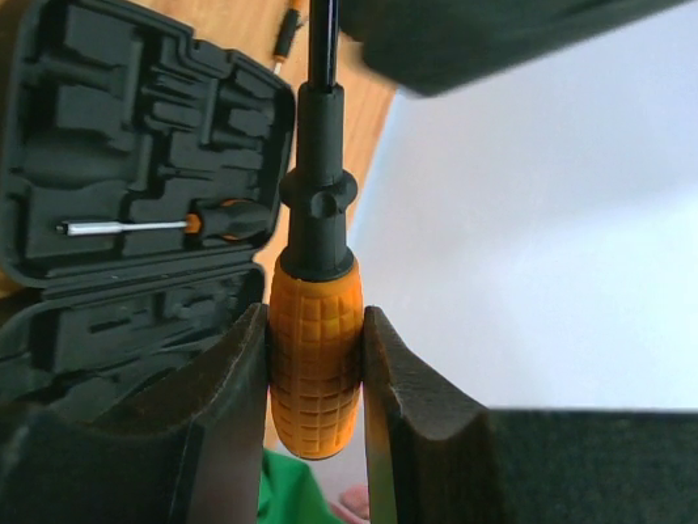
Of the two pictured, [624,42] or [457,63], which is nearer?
[457,63]

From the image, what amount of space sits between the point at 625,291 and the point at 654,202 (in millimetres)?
119

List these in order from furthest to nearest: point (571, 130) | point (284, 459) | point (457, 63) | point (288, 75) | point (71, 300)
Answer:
point (571, 130)
point (284, 459)
point (288, 75)
point (71, 300)
point (457, 63)

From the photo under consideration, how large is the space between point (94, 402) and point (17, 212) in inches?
4.94

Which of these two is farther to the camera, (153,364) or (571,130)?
(571,130)

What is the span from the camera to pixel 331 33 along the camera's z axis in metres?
0.093

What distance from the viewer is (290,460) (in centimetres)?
54.6

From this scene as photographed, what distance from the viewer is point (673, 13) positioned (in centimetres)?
67.9

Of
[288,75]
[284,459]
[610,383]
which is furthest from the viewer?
[610,383]

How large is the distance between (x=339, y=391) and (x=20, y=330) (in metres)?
0.220

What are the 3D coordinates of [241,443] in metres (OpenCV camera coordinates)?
(-0.019, 0.031, 0.088)

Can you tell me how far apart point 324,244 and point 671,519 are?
0.089m

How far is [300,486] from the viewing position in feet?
1.738

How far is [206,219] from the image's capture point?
0.357m

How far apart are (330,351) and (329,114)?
56mm

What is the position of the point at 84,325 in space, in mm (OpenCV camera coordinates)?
(-150, 36, 284)

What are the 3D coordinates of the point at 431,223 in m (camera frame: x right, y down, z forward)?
(0.114, -0.054, 0.709)

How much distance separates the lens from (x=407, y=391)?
3.31 inches

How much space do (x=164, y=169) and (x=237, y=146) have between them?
7.8 cm

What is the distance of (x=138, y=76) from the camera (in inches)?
11.49

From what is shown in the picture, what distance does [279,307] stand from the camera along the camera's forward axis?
123 millimetres

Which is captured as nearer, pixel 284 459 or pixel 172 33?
pixel 172 33

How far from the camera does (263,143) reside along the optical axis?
435 mm
